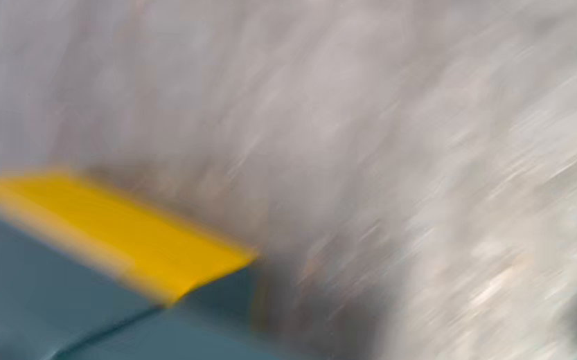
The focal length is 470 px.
Query: Depth of the surface at column 119, row 64 from the viewer?
[1] 0.398 m
[2] 0.254 m
[3] 0.104 m
[4] 0.162 m
Result: 1
Query: depth of the surface at column 353, row 330
[1] 0.217 m
[2] 0.309 m
Result: 2
Query: Which object, the surface at column 309, row 124 or the surface at column 457, row 205, has more distance to the camera?
[1] the surface at column 309, row 124
[2] the surface at column 457, row 205
Result: 1
Query: If you stretched a string from the surface at column 221, row 230 straight to the surface at column 457, row 205, how long would it be?
[1] 0.181 m
[2] 0.365 m
[3] 0.128 m
[4] 0.257 m
Result: 1
Query: Please give distance of the surface at column 309, row 124 from the surface at column 123, row 236.
[1] 0.143 m
[2] 0.080 m
Result: 1
Query: Give me the range from the camera to the surface at column 123, row 236.
[1] 0.701 m
[2] 0.343 m
Result: 2
Query: What's the depth of the surface at column 221, row 230 in this frame?
[1] 0.365 m
[2] 0.188 m
[3] 0.097 m
Result: 1
